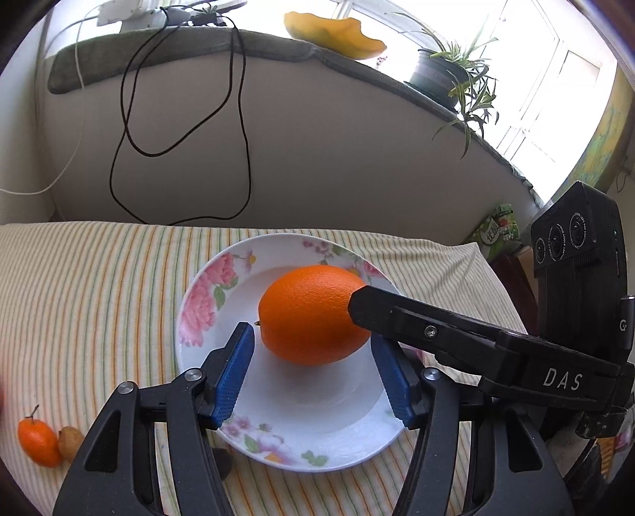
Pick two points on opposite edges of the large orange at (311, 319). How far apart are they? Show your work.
Physical size: about 5.9 cm
Edges: (306, 266), (317, 365)
Apparent size = sqrt((317 - 306)^2 + (365 - 266)^2) = 100 px
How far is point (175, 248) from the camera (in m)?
0.19
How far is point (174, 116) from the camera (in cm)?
26.2
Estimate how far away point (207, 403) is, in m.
0.06
